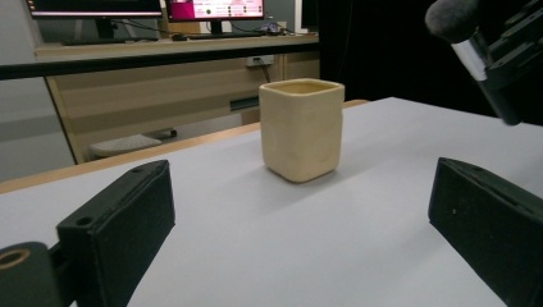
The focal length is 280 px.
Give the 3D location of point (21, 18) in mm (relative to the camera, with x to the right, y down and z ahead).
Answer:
(-922, -497, 1018)

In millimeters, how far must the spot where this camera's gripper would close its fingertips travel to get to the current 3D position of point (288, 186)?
223

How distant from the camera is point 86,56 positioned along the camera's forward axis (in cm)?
113.9

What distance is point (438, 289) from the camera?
19.8cm

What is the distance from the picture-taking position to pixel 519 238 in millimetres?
63

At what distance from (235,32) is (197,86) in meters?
0.52

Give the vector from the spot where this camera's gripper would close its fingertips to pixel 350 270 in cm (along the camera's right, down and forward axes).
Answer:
(5.2, 8.4, 10.3)

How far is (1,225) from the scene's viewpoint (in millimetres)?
281

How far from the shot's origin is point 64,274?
5.5cm

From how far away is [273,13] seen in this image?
2.69m

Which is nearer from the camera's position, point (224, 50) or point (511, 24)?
point (511, 24)

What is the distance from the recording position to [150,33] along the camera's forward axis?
1.83 meters

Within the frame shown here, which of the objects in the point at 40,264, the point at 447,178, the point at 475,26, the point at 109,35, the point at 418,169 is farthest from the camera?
the point at 109,35

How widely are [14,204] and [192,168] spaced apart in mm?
201

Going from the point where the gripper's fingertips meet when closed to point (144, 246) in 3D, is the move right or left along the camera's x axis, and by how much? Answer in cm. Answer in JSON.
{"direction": "left", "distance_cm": 4.4}

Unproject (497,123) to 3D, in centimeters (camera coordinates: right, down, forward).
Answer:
(41.9, -5.6, 51.2)

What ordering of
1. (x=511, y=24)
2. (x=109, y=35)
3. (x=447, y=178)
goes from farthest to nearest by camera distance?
(x=109, y=35)
(x=511, y=24)
(x=447, y=178)

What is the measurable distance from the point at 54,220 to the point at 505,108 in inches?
18.40

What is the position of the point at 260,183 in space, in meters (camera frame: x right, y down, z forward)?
(-0.014, 0.037, 0.343)

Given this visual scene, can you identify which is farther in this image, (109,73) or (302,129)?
(109,73)

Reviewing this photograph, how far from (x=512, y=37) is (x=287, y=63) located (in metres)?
1.52

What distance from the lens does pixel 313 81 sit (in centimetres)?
36.2

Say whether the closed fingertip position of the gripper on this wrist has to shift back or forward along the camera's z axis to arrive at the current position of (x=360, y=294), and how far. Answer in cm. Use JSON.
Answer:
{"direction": "forward", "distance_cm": 8.3}

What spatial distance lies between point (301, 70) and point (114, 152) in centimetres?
129.3

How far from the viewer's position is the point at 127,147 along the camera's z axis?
175.1cm

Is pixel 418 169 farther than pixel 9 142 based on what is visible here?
No

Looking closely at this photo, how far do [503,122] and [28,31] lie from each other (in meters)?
1.46
